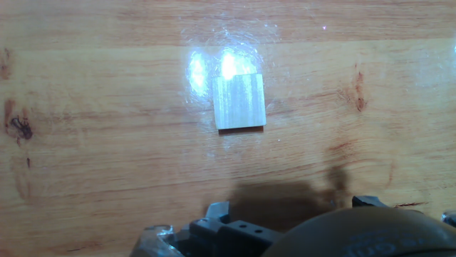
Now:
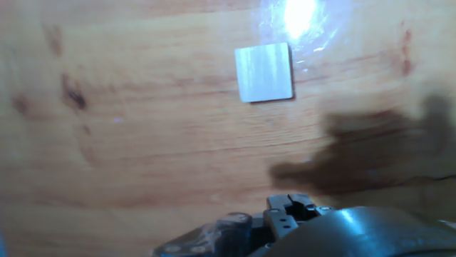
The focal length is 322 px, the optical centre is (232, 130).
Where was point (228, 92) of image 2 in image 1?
[196, 123]
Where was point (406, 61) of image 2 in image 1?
[359, 99]
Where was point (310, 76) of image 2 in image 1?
[276, 109]
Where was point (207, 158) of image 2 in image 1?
[170, 193]
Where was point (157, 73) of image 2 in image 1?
[120, 102]
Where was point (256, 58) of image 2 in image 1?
[232, 86]
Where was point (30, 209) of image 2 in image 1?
out of view
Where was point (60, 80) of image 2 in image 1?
[4, 107]
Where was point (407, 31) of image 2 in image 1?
[360, 72]
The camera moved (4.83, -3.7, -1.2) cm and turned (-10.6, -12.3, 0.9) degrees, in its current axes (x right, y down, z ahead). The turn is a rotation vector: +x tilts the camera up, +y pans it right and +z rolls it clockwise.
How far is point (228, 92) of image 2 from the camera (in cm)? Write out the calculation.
In image 1: (196, 123)
Lens distortion: small
Without the rotation = (196, 123) rotated by (10.6, 12.3, -0.9) degrees = (265, 62)
Disparity in x = 265 - 228 = 37 px
Pixels from centre = 265 - 232 = 33 px
Depth = (focal length * move right - pixels from centre * move ahead) / disparity = (322 * 4.83 - 33 * (-1.2)) / 37 = (1555.26 - (-39.6)) / 37 = 1594.86 / 37 = 43.1 cm
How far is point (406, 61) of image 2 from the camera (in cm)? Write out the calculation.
In image 1: (359, 99)
Lens distortion: small
Without the rotation = (359, 99) rotated by (10.6, 12.3, -0.9) degrees = (454, 26)
Disparity in x = 454 - 406 = 48 px
Pixels from centre = 454 - 232 = 222 px
Depth = (focal length * move right - pixels from centre * move ahead) / disparity = (322 * 4.83 - 222 * (-1.2)) / 48 = (1555.26 - (-266.4)) / 48 = 1821.66 / 48 = 38.0 cm
